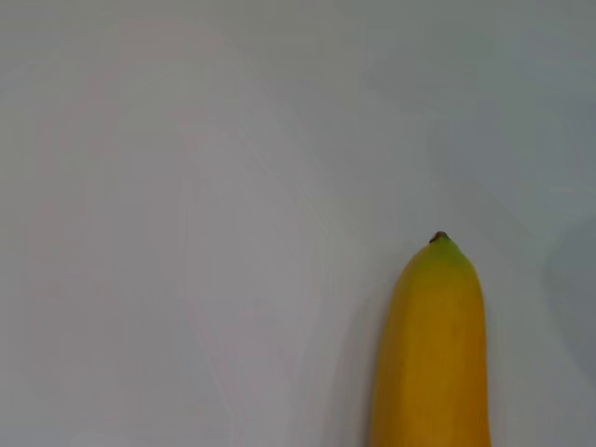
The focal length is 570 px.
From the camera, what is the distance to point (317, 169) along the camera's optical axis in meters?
0.269

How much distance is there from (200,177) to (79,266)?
0.066 m

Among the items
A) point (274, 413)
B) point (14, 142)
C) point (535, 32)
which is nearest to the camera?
point (274, 413)

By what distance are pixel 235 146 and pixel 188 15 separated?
0.342 ft

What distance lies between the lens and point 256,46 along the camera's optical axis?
31.9cm

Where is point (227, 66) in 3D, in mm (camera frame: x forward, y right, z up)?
(307, -35, 86)

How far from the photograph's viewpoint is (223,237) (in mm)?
244

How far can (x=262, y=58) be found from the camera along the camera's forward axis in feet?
1.028

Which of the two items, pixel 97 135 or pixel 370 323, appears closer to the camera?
pixel 370 323

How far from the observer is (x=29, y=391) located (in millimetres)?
204

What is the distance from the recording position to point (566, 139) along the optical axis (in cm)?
28.2

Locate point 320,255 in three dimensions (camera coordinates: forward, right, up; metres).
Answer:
(0.242, 0.012, -0.013)

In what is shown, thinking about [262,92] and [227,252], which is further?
[262,92]

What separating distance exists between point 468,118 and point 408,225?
3.03 inches

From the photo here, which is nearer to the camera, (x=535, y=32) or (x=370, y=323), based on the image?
(x=370, y=323)

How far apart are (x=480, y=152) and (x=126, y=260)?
0.174 meters

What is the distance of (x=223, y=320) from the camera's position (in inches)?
8.74

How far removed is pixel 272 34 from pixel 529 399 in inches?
9.00

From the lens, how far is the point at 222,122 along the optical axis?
11.14 inches

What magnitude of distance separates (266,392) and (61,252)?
0.103 metres

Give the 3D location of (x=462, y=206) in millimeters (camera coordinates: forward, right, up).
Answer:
(261, 78, 9)

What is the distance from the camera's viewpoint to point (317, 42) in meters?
0.323

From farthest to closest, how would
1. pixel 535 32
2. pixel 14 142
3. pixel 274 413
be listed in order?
1. pixel 535 32
2. pixel 14 142
3. pixel 274 413
